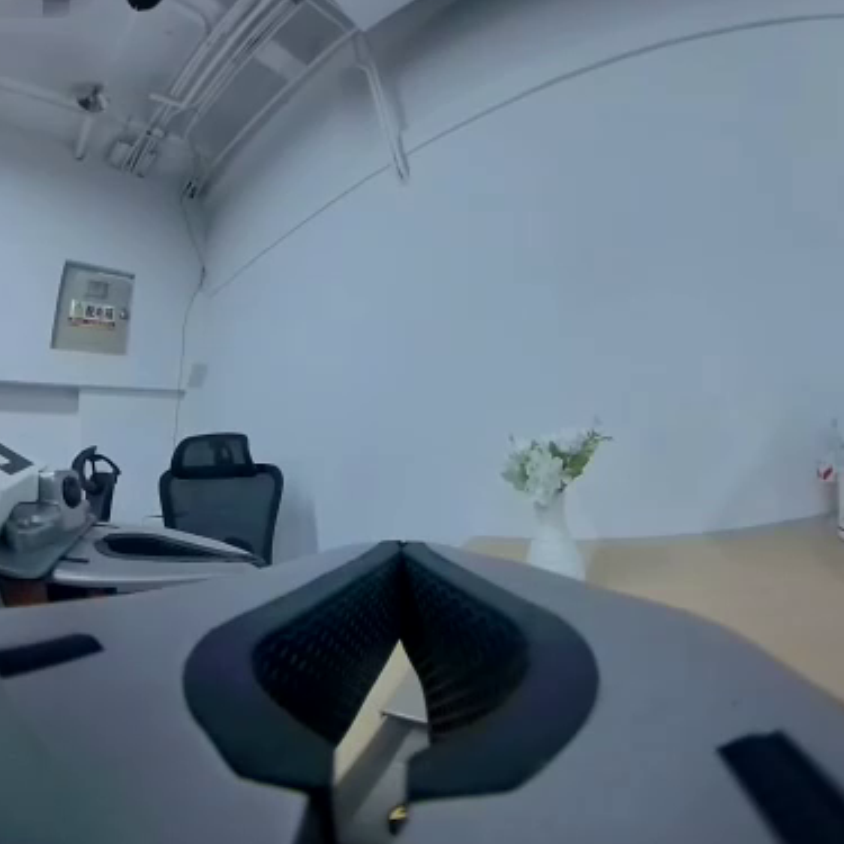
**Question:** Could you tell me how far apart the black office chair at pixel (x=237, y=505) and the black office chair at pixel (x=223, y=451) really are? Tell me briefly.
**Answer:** About 22.6 cm.

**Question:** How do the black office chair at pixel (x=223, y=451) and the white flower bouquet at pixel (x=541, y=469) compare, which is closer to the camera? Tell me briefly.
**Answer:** Closer: the white flower bouquet

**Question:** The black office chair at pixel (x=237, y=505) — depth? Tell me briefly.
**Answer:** 119.4 cm.

